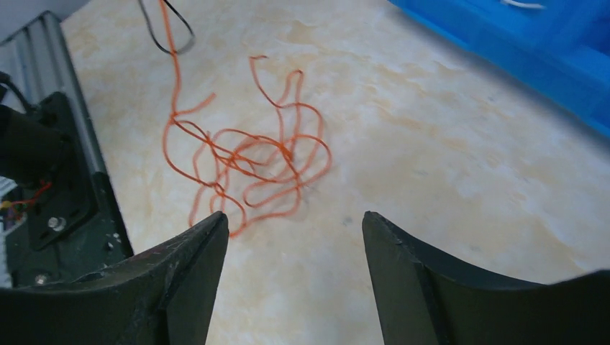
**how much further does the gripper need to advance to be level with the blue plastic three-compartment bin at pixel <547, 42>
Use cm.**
8.9 centimeters.

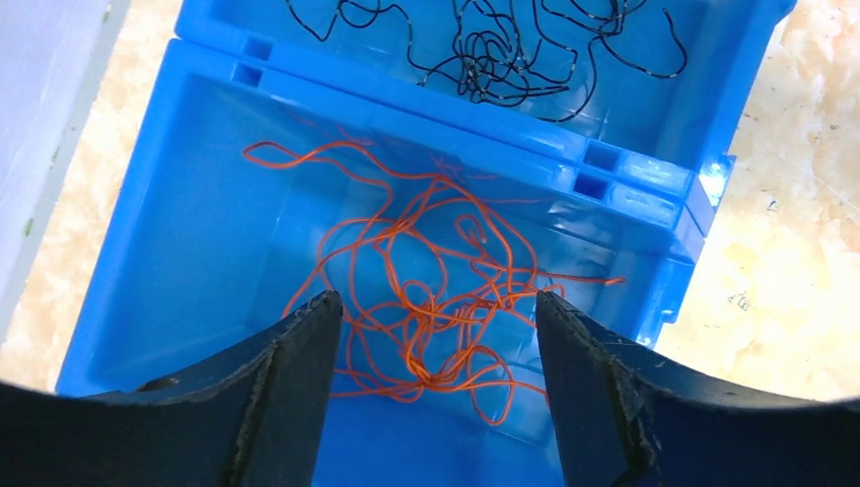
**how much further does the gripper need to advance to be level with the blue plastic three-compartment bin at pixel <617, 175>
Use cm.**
3.4 centimeters.

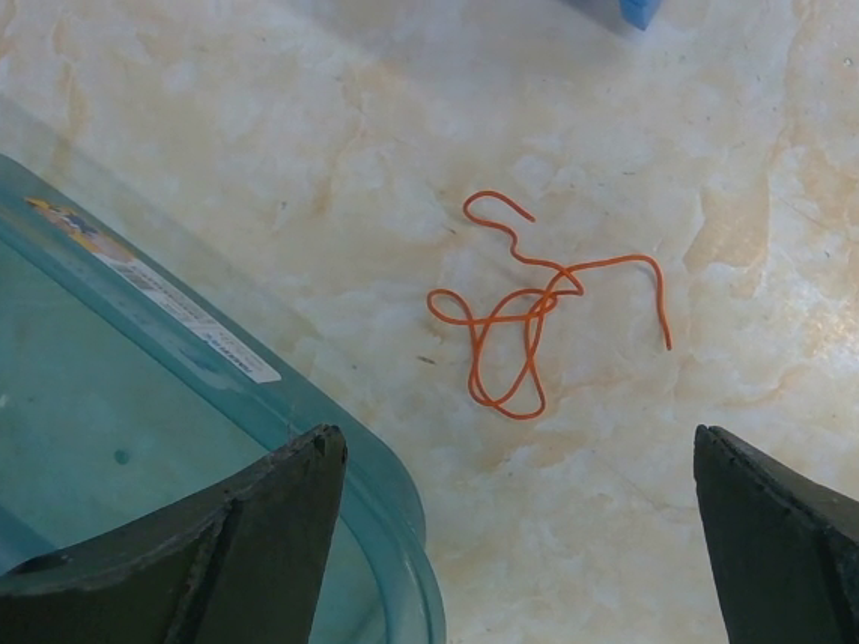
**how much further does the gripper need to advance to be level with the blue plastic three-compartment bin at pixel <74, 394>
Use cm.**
11.6 centimeters.

